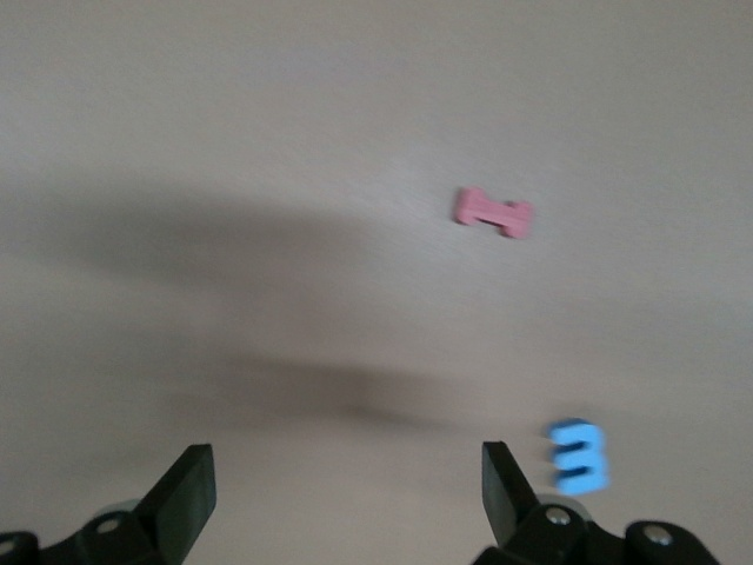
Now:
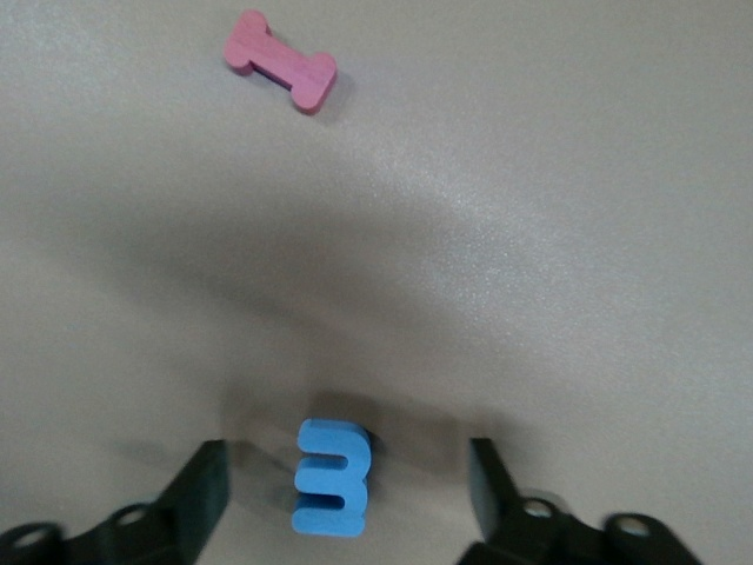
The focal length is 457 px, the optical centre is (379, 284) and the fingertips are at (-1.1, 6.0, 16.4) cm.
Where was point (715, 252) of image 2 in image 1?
out of view
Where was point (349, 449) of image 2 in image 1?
[588, 436]
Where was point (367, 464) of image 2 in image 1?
[604, 442]
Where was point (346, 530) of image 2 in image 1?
[598, 485]
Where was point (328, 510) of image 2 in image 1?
[582, 476]
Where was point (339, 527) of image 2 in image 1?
[594, 485]
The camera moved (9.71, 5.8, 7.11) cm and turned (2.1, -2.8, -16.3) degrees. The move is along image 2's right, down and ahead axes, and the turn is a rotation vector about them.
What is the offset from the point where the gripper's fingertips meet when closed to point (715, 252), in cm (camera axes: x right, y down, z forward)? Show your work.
Match in image 1: out of view, so can't triangulate
Depth by eye ≈ 14.6 cm
Right of the camera ≈ 10.9 cm
Down from the camera ≈ -1.0 cm
From the fingertips = (right, down, depth) − fingertips = (10.9, -1.0, 14.6) − (-1.1, 6.0, 16.4) = (12.0, -7.0, -1.8) cm
Between the fingers? no
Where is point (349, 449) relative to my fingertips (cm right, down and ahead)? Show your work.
Match in image 1: (588, 436)
Lens distortion: small
Without the rotation = (588, 436) rotated by (-2.1, 2.8, 16.3) degrees = (563, 516)
Shift in x = 563 − 349 = 214 px
Pixels from centre = 563 − 379 = 184 px
Depth = (focal length × move right − pixels from centre × move ahead) ÷ shift = (457 × 9.71 − 184 × 7.11) ÷ 214 = (4437.47 − 1308.24) ÷ 214 = 3129.23 ÷ 214 = 14.6 cm
Right of the camera = (x − centre x) × depth ÷ focal length = (349 − 379) × 14.6 ÷ 457 = -1.0 cm
Down from the camera = (y − centre y) × depth ÷ focal length = (449 − 284) × 14.6 ÷ 457 = 5.3 cm
From the fingertips = (right, down, depth) − fingertips = (-1.0, 5.3, 14.6) − (-1.1, 6.0, 16.4) = (0.1, -0.7, -1.8) cm
Between the fingers? yes
